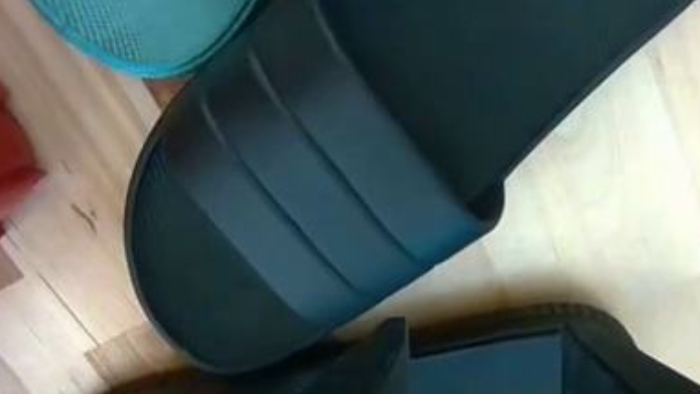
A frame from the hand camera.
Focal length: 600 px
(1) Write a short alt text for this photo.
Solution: A black slide sandal lies on a light wood surface with parts of teal, red and dark items around it.
(2) Checking: how far is the black slide @ [479, 382] from my camera right now, in mm? Roughly is fine. Answer in a sentence.
Solution: The black slide @ [479, 382] is at a depth of 238mm.
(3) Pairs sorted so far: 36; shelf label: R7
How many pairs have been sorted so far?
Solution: 36 pairs
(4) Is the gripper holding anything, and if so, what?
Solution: Nothing can be seen in the gripper's hold.
(5) How far is the point at [283, 160] from where the picture was taken, in mm? Roughly is fine. Answer in a sentence.
Solution: The distance between the lens and the point at [283, 160] is 193mm.
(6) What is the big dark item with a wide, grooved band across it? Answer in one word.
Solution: Slide
